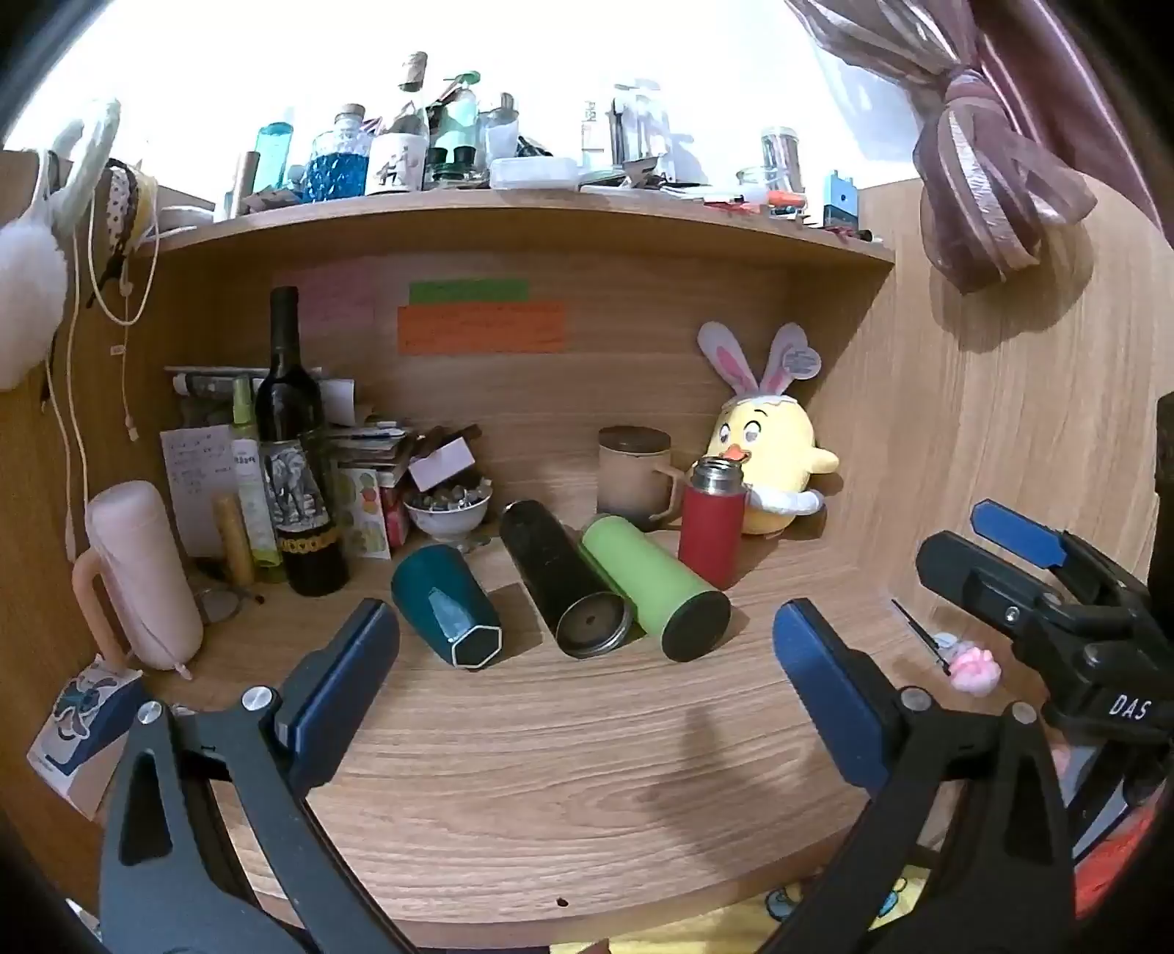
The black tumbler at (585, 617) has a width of 55 mm.
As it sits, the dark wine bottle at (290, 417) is 278 mm tall.
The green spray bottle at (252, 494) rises 208 mm from the work surface.
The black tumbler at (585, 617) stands 59 mm high.
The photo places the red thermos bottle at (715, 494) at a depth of 399 mm.
